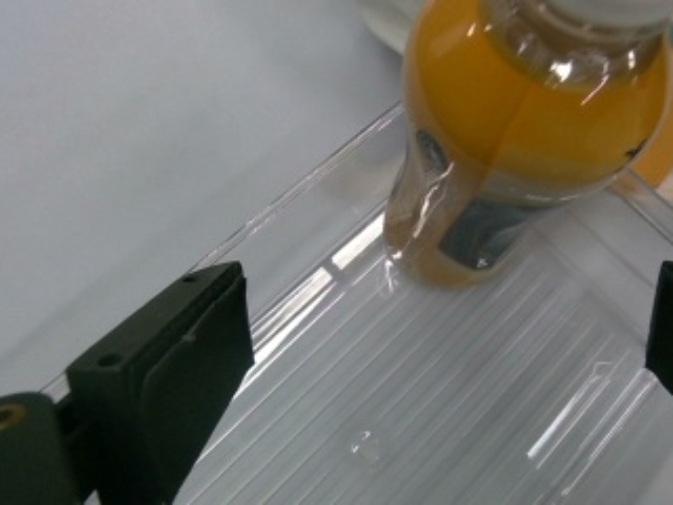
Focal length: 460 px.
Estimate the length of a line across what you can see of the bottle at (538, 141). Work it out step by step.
True span ≈ 5.0 cm
Endpoints: (409, 133), (646, 149)
Span in the image = √((646 - 409)² + (149 - 133)²) = 238 px
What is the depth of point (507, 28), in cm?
7.9
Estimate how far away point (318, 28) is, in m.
0.244
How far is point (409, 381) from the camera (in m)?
0.202
